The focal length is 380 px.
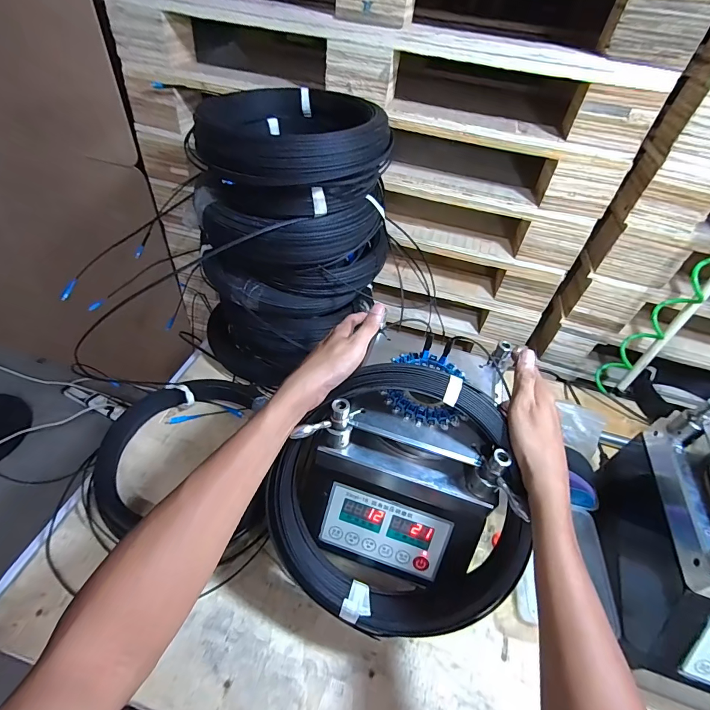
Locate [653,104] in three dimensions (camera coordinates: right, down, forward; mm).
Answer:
(486, -408, 620)

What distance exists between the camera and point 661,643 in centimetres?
44.8

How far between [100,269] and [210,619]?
3.471 ft

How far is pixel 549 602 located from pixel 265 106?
32.81 inches

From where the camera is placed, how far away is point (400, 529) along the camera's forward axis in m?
0.47

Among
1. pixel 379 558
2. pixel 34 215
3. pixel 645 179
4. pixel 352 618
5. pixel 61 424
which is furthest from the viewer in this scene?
pixel 61 424

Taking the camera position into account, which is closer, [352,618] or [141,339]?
[352,618]

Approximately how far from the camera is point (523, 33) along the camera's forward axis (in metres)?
1.00

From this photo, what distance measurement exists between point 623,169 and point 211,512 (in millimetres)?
842

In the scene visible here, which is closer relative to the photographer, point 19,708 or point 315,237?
point 19,708

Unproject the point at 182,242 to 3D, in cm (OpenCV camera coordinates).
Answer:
(-50.8, -33.0, 111.8)

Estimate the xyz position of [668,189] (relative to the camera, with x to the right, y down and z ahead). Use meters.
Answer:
(0.563, -0.298, 0.683)

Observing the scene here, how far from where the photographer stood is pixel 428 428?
0.44 meters

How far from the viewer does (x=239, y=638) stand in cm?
50.0

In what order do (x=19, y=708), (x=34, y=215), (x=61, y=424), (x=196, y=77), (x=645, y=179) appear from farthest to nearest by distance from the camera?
(x=61, y=424)
(x=34, y=215)
(x=196, y=77)
(x=645, y=179)
(x=19, y=708)

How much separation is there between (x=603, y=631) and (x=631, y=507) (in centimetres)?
43.7

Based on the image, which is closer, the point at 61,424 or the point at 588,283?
the point at 588,283

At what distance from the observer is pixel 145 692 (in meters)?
0.45

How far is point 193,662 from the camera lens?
1.567 feet

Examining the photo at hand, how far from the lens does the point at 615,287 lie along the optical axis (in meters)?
0.82

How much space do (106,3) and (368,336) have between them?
0.88m

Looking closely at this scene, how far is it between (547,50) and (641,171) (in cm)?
29.5

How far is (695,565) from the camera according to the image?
0.42 metres
